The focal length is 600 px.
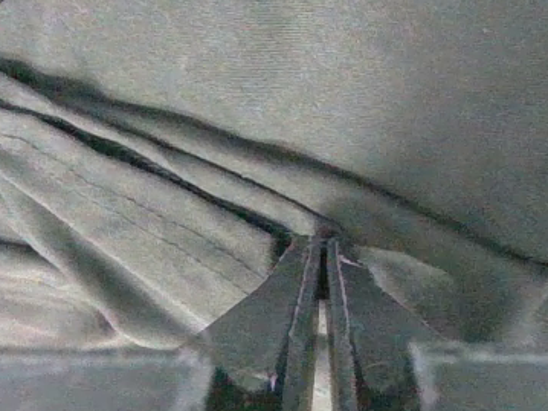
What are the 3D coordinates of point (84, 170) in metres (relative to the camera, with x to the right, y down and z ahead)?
(-0.052, -0.010, 0.171)

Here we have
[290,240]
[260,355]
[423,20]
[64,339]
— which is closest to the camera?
[260,355]

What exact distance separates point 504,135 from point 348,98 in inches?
1.28

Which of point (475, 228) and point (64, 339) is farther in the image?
point (64, 339)

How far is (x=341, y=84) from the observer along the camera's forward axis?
0.12m

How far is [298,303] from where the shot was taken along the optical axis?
3.95 inches

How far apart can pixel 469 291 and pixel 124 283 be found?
0.11m

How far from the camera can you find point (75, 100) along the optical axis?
0.533 ft

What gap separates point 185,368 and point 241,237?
12.1cm

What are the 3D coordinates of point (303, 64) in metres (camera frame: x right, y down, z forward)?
(0.006, -0.029, 0.124)

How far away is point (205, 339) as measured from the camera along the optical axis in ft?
0.28

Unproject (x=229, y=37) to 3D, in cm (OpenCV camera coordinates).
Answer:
(-0.9, -3.6, 12.7)

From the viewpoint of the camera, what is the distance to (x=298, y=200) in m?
0.15

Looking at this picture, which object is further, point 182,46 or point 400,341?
point 182,46

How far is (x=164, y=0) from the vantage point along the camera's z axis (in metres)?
0.13

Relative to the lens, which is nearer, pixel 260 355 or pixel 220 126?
pixel 260 355

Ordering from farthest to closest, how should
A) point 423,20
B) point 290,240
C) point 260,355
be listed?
point 290,240 > point 423,20 > point 260,355

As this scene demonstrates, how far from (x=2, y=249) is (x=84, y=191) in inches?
4.22

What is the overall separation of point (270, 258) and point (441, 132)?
0.189ft

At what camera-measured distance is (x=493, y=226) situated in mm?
131

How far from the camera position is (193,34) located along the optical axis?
0.13 metres

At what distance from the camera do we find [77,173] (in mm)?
173
